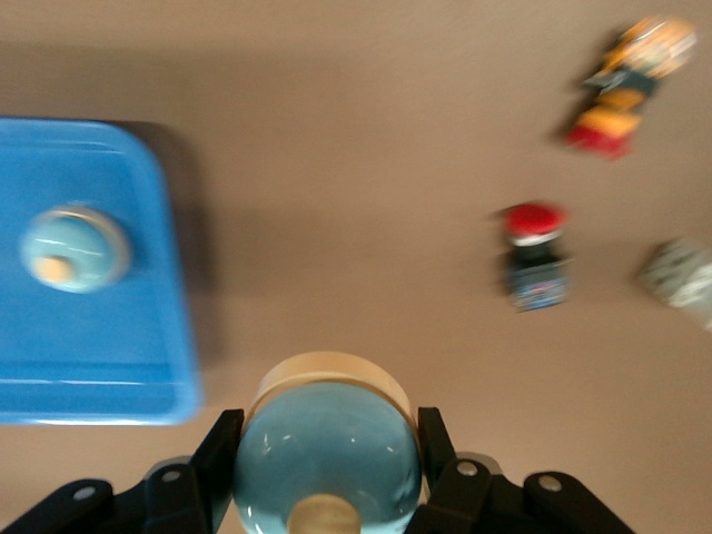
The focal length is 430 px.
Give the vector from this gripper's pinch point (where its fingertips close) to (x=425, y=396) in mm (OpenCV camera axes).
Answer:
(76, 64, 253)

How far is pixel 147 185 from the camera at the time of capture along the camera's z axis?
28.3 cm

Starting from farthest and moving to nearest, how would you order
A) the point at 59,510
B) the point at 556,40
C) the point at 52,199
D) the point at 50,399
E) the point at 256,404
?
the point at 50,399 → the point at 52,199 → the point at 556,40 → the point at 256,404 → the point at 59,510

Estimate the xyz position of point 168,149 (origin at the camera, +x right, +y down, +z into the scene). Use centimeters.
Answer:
(-13.4, -8.4, 30.3)

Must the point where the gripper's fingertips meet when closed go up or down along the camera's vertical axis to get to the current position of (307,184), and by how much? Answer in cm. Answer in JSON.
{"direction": "up", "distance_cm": 12.2}

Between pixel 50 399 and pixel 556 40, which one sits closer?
pixel 556 40

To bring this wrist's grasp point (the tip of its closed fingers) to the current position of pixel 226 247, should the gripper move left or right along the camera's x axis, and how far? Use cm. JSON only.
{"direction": "left", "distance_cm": 9.3}

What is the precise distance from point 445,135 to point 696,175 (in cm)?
19.4

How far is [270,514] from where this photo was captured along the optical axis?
12.3cm

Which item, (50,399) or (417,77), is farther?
(50,399)

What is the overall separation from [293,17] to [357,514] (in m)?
0.27

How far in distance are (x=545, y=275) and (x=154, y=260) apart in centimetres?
30.5

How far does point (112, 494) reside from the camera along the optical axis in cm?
10.5

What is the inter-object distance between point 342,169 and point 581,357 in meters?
0.28

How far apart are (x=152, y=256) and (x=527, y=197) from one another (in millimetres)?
294

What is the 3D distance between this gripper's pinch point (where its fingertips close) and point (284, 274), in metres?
0.20

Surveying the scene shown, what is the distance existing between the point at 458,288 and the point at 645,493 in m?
0.37

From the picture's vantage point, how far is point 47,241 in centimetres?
29.2

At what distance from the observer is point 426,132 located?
301 millimetres

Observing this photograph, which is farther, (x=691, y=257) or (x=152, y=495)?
(x=691, y=257)

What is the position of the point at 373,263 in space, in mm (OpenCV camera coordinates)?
(12, -5, 348)

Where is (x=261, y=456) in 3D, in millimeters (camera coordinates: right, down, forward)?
(-28, 55, 126)

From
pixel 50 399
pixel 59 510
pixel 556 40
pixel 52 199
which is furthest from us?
pixel 50 399

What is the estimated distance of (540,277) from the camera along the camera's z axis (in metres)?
0.32

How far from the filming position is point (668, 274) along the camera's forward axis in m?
0.33

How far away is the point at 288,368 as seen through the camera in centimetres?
14.7

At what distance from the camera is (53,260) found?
0.953 ft
